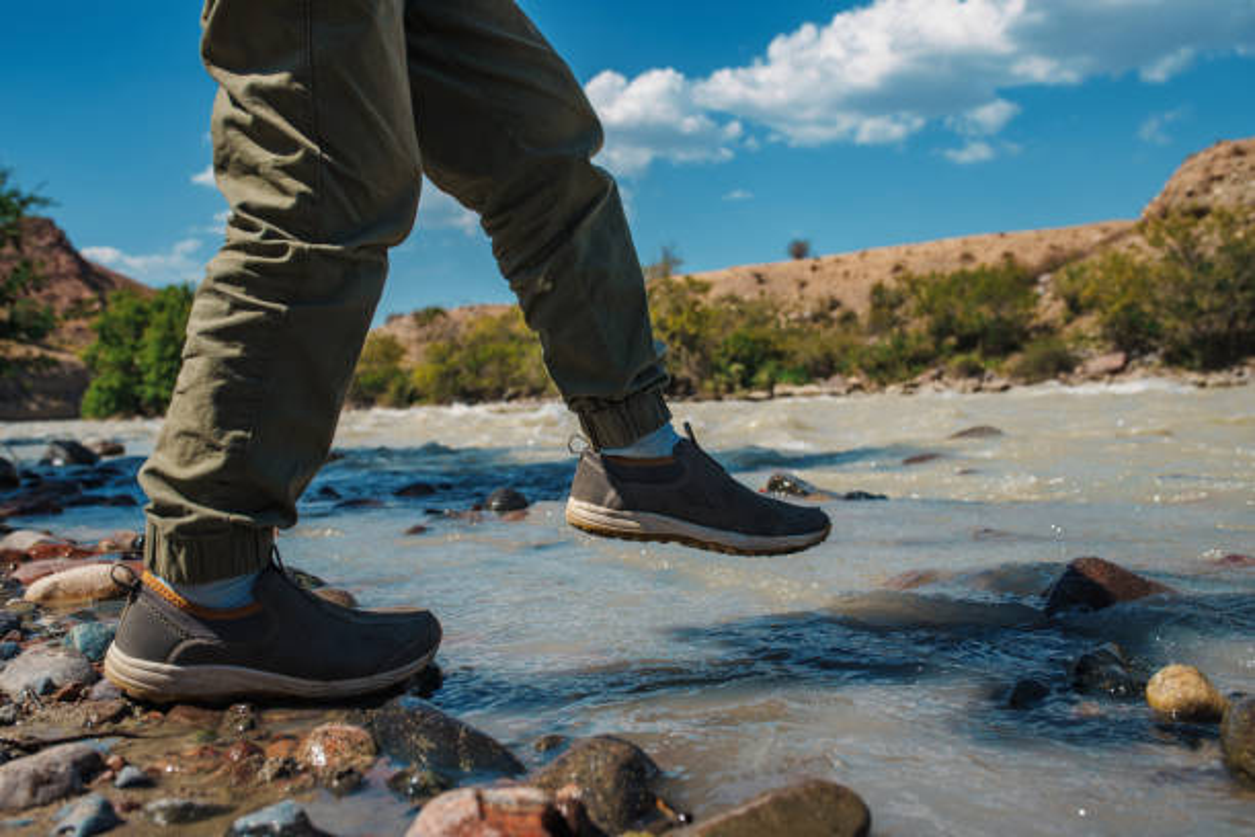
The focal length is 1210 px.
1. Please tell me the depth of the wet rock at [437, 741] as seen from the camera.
roughly 1004 mm
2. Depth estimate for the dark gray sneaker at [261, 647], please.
roughly 1110 mm
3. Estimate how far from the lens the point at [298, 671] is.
roughly 1121 mm
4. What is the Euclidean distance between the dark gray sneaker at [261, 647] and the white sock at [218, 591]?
roughly 64 mm
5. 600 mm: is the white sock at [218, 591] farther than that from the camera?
yep
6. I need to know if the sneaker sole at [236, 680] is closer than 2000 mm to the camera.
yep
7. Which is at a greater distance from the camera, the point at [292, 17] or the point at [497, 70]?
the point at [497, 70]
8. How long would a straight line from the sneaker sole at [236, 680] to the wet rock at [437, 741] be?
roughly 227 mm
